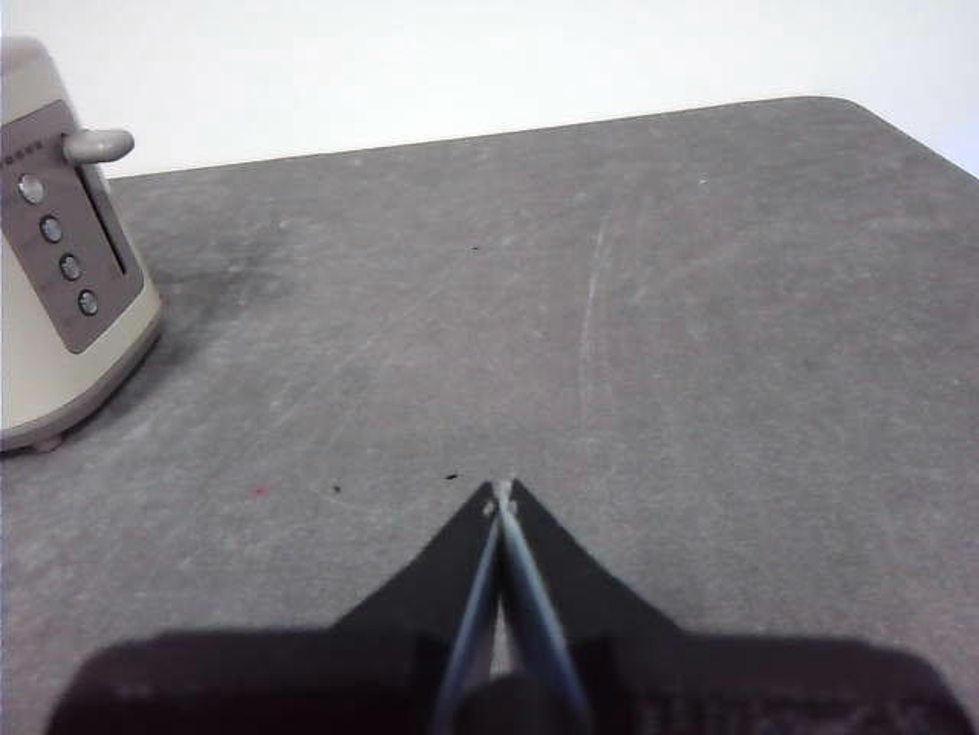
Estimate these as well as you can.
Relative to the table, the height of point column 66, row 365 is 4.2 centimeters.
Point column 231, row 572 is 0.0 centimeters above the table.
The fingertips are 11.9 centimeters off the table.
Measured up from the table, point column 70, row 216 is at 10.2 centimeters.
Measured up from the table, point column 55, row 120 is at 14.4 centimeters.
